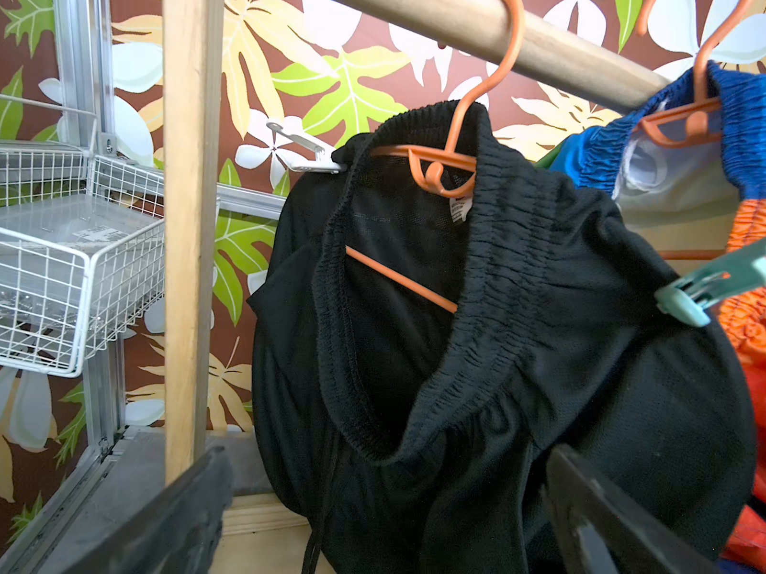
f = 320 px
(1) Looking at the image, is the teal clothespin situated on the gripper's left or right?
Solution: Right
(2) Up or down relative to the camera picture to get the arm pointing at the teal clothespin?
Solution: Up
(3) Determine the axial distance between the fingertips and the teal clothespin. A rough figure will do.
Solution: 5 cm
